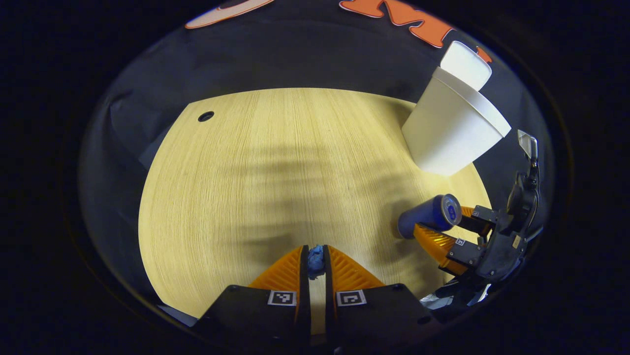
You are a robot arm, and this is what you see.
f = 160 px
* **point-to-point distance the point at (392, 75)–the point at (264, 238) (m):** 0.497
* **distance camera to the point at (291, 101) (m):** 0.302
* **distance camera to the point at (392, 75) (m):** 0.293
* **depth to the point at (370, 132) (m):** 0.281
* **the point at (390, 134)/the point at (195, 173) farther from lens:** point at (390, 134)
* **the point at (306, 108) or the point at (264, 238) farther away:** point at (306, 108)
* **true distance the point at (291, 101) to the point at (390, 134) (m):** 0.226
